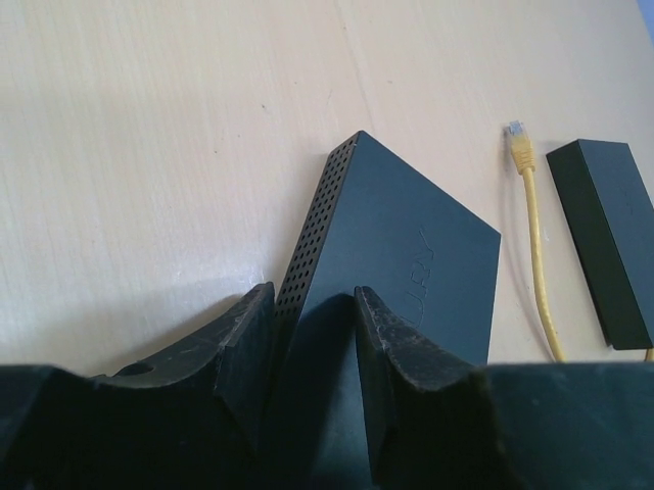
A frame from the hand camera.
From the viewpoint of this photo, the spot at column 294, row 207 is 17.3cm away.
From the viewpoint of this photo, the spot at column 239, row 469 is 9.5cm away.
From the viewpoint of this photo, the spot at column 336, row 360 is 13.8cm away.
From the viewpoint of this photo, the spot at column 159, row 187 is 14.3cm away.
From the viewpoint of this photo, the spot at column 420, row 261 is 17.1cm away.
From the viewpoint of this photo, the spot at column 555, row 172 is 31.0cm away.
